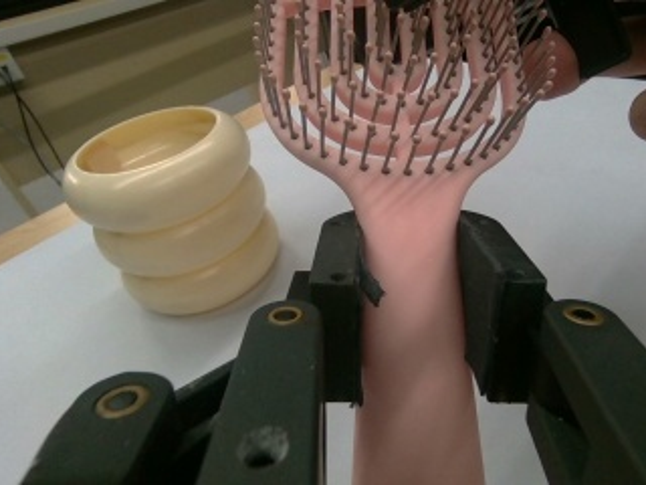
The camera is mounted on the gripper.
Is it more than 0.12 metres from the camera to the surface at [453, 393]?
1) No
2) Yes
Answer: 1
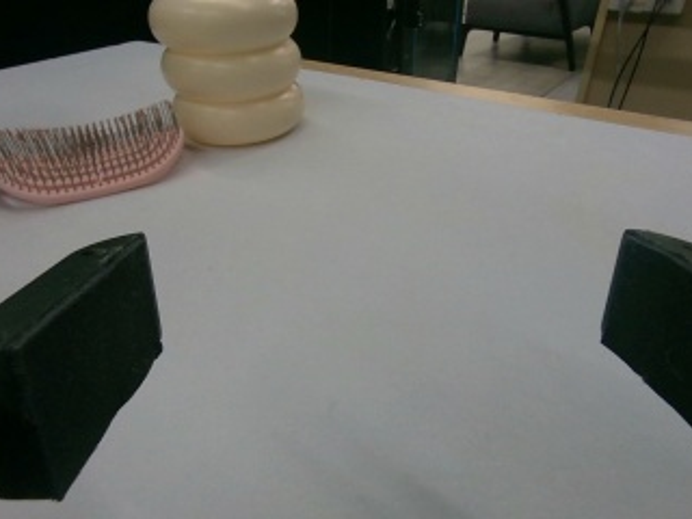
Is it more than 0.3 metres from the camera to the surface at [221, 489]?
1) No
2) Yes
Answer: 1
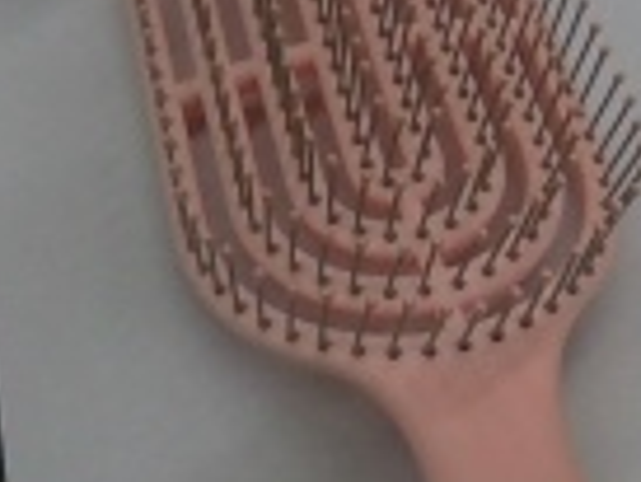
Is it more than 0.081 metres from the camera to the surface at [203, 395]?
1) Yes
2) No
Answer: 1
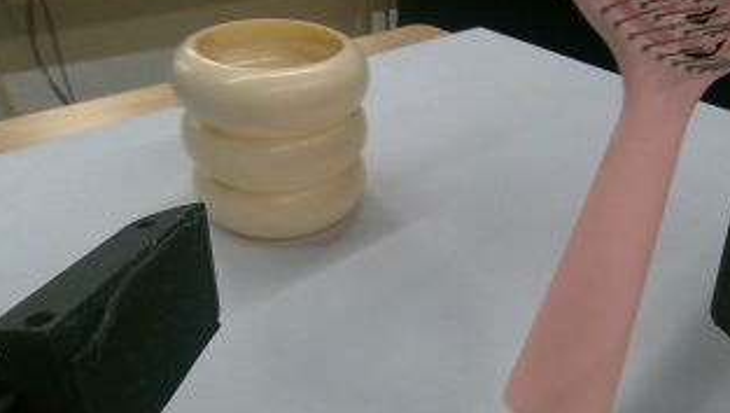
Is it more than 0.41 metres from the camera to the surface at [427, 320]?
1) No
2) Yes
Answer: 1
